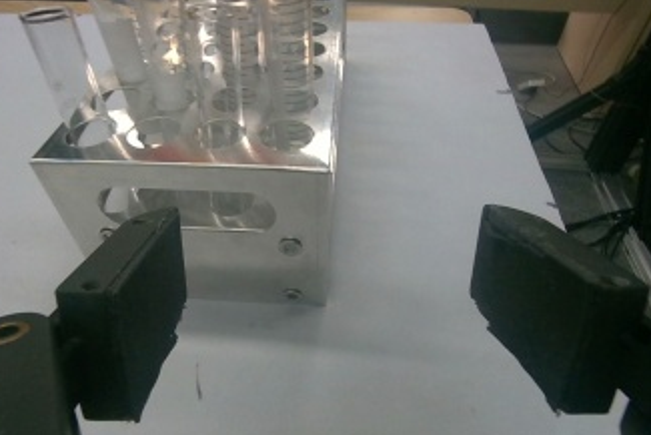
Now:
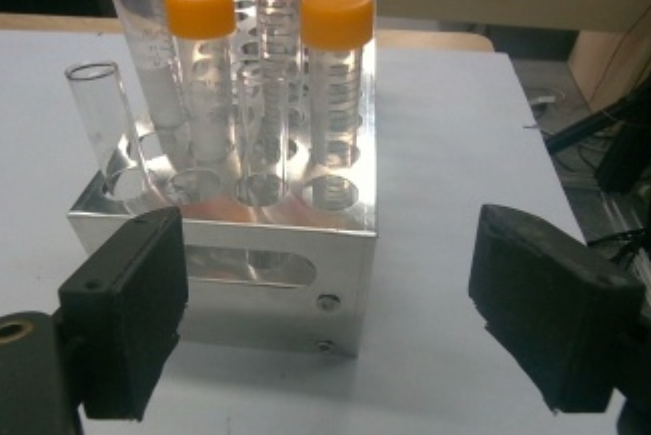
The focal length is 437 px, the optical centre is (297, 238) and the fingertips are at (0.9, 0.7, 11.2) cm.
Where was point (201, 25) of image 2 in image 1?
out of view
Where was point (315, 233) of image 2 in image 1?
[270, 171]
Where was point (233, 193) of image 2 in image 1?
[192, 138]
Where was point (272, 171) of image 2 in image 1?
[231, 117]
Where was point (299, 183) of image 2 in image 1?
[257, 126]
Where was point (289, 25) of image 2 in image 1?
out of view
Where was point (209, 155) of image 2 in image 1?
[170, 105]
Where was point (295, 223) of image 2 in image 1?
[251, 162]
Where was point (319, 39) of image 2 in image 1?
out of view
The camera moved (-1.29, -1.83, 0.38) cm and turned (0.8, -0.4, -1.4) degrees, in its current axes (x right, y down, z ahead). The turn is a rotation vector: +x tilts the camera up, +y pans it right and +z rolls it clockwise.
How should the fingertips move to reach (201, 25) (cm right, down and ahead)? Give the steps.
Match in image 1: out of view, so can't triangulate
Estimated depth ≈ 12.7 cm
Right of the camera = (x - centre x) · depth / focal length = (201 - 297) · 12.7 / 437 = -2.8 cm
Down from the camera = (y - centre y) · depth / focal length = (25 - 238) · 12.7 / 437 = -6.2 cm
From the fingertips = (right, down, depth) - fingertips = (-2.8, -6.2, 12.7) - (0.9, 0.7, 11.2) = (-3.7, -6.9, 1.5) cm
Between the fingers? no
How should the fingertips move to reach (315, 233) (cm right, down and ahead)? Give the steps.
Match in image 1: (270, 171)
Lens distortion: small
With the camera's turn undone = (270, 171) rotated by (-0.8, 0.4, 1.4) degrees = (275, 177)
Shift in y = 177 - 233 = -56 px
Pixels from centre = 177 - 238 = -61 px
Depth = (focal length · move down - pixels from centre · move ahead) / shift = (437 · (-1.83) - (-61) · 0.38) / (-56) = (-799.71 - (-23.18)) / (-56) = -776.53 / (-56) = 13.9 cm
Right of the camera = (x - centre x) · depth / focal length = (315 - 297) · 13.9 / 437 = 0.6 cm
Down from the camera = (y - centre y) · depth / focal length = (233 - 238) · 13.9 / 437 = -0.2 cm
From the fingertips = (right, down, depth) - fingertips = (0.6, -0.2, 13.9) - (0.9, 0.7, 11.2) = (-0.3, -0.9, 2.7) cm
Between the fingers? no
